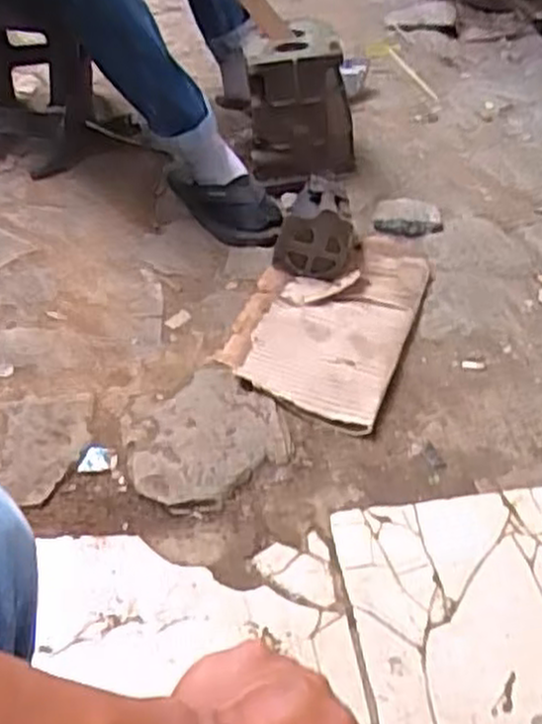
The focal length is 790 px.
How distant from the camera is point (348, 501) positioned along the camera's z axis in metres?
0.90

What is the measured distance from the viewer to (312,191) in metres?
1.22

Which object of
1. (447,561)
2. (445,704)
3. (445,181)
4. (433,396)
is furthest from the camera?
(445,181)

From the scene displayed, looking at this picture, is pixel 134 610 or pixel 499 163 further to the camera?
pixel 499 163

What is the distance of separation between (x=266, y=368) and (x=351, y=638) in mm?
369

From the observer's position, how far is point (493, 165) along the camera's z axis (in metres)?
1.51

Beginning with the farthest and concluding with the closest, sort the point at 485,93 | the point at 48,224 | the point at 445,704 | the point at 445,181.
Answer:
the point at 485,93
the point at 445,181
the point at 48,224
the point at 445,704

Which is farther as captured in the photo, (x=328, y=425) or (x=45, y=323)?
(x=45, y=323)

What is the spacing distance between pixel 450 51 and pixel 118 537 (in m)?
1.56

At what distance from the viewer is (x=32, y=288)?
113.6 centimetres

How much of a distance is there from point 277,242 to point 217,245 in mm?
115

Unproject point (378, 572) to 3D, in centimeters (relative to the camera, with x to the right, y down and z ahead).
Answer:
(11.2, 22.0, 83.1)

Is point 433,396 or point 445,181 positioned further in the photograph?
point 445,181

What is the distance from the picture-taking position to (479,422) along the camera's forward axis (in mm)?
994

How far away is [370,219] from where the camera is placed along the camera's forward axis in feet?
4.39

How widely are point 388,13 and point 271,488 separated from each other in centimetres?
156.5

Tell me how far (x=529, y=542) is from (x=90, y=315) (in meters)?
0.65

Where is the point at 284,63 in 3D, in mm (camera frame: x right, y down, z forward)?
(22, -481, 1263)

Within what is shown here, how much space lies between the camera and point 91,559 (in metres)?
0.83

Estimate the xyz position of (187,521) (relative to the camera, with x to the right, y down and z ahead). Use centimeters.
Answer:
(-9.1, 17.4, 86.6)

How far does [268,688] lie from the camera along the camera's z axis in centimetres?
40.1

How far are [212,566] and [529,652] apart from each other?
0.32 meters

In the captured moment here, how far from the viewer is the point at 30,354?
103.4 centimetres
